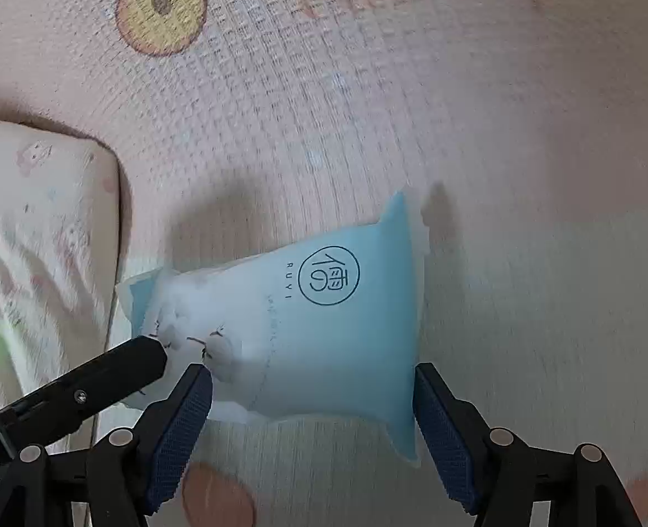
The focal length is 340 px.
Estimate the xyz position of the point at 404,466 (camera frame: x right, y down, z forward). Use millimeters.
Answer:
(43, 104, 151)

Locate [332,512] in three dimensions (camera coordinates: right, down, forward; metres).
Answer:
(0.007, 0.138, 0.153)

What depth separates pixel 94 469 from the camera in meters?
0.056

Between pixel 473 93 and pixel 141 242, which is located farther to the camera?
pixel 141 242

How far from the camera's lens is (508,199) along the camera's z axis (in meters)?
0.155

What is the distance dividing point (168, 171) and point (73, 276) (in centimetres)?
12.8

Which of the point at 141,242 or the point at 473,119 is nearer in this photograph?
the point at 473,119

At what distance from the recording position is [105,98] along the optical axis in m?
0.206

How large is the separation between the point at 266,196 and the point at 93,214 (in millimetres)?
167

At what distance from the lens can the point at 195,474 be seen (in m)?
0.187

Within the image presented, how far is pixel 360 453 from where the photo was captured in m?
0.162

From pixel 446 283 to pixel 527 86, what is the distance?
0.114 meters

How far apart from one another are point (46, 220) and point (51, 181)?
3.6cm

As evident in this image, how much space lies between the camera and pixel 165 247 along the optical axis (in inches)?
9.60

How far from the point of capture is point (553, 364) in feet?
0.413

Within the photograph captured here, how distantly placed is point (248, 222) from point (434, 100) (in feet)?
0.443

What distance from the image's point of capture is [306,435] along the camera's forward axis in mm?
176

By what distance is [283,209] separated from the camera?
0.206 meters

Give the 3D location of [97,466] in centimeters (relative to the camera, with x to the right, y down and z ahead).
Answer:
(-5.4, 4.9, 5.8)

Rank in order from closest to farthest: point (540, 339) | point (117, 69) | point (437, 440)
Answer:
point (437, 440) → point (540, 339) → point (117, 69)

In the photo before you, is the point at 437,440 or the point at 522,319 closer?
the point at 437,440

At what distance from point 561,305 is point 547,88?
112 millimetres

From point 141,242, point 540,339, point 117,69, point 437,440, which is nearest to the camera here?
point 437,440
